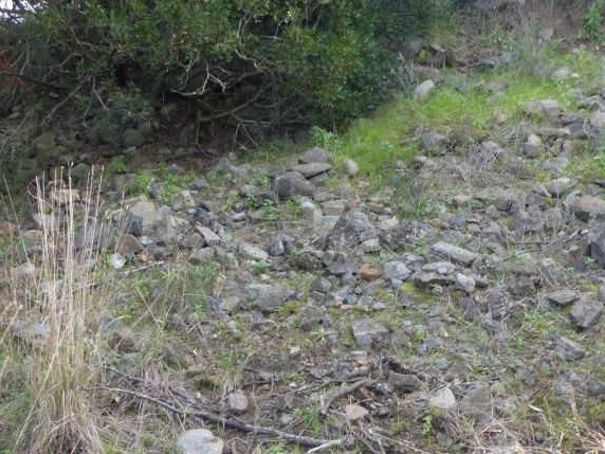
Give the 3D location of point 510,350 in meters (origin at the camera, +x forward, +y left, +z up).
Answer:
(4.07, -1.08, -0.64)

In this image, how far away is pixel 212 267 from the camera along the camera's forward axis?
5.11 m

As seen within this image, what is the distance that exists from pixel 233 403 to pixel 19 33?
537cm

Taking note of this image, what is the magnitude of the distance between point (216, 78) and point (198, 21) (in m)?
0.73

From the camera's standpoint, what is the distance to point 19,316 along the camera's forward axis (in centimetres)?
429

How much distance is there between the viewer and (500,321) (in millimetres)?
4319

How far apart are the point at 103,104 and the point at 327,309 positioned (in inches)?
137

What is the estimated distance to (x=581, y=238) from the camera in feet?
16.4

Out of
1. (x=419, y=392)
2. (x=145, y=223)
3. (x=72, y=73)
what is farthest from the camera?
(x=72, y=73)

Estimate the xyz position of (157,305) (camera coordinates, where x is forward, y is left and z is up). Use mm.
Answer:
(4686, 882, -474)

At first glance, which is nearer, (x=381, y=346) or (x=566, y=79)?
(x=381, y=346)

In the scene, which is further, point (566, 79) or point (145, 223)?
point (566, 79)

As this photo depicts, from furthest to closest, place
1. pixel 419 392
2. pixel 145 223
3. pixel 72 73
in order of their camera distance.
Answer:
pixel 72 73
pixel 145 223
pixel 419 392

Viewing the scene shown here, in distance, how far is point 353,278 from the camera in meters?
4.89

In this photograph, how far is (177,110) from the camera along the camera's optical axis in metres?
7.78

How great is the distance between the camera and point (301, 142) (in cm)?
747

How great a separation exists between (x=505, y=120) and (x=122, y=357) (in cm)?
418

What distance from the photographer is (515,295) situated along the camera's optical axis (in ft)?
14.8

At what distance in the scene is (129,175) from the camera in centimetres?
701

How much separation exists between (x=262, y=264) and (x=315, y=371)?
1301 mm

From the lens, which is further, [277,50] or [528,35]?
[528,35]

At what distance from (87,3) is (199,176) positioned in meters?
1.76

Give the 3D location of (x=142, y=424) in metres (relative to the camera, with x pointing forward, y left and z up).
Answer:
(3.68, 0.76, -0.94)
